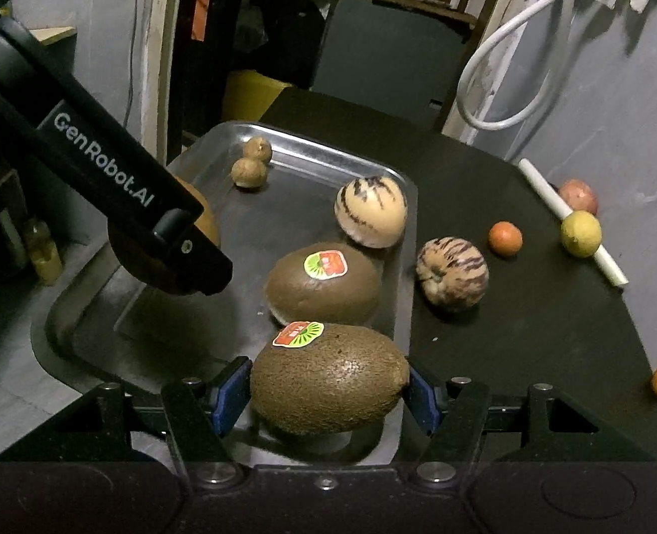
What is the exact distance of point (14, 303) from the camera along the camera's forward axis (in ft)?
2.875

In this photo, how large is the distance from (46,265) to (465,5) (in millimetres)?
2021

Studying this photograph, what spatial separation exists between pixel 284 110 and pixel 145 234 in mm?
392

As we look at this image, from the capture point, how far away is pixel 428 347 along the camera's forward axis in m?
0.240

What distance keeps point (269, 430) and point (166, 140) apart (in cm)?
96.0

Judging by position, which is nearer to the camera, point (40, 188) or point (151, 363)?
point (151, 363)

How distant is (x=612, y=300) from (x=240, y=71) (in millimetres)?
1656

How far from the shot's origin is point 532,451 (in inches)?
2.33

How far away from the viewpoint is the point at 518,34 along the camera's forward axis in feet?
1.933

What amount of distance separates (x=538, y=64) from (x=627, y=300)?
53.5 centimetres

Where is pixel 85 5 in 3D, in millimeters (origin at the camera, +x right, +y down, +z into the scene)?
(-578, -628, 587)

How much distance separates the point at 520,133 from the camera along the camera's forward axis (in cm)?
71.9

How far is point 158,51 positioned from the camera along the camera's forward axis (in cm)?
70.3

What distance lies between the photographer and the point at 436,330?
25.2 cm

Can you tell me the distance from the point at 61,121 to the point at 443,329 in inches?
9.79

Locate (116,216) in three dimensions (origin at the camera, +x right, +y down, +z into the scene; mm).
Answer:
(-57, -14, 89)

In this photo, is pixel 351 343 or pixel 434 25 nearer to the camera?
pixel 351 343

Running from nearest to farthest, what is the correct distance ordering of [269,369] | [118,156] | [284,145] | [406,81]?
[118,156], [269,369], [284,145], [406,81]

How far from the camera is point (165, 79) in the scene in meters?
0.780

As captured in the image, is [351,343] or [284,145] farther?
[284,145]

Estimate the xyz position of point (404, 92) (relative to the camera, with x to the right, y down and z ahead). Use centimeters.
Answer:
(24.4, -55.8, 109.4)

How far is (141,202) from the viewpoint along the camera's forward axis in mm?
92

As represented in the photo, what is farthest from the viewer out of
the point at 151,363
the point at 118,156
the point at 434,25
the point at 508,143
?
the point at 434,25
